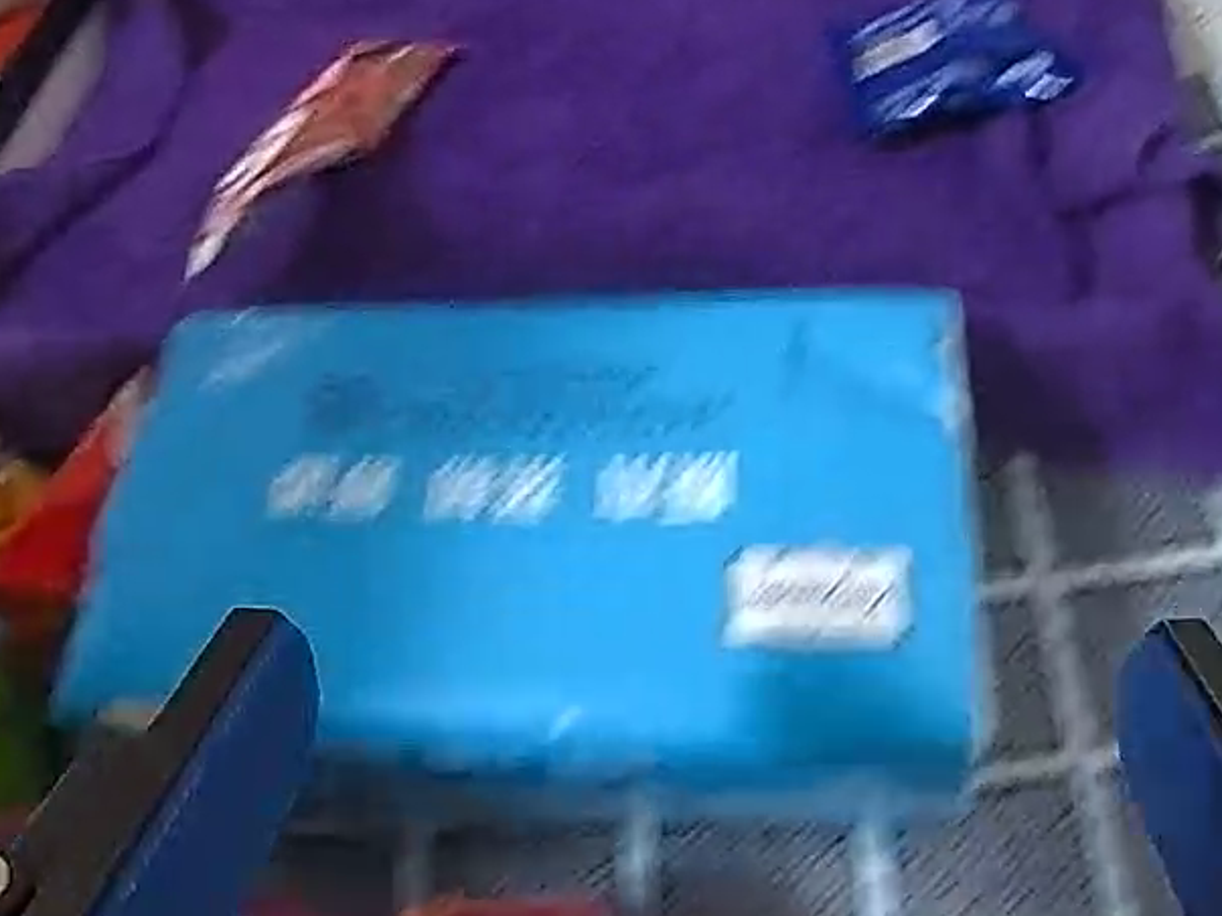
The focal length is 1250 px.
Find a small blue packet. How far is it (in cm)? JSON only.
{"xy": [933, 59], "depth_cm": 32.0}
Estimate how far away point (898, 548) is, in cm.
18.8
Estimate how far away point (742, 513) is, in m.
0.193
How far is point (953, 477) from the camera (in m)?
0.197
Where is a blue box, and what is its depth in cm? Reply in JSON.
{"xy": [572, 554], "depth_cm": 19.1}
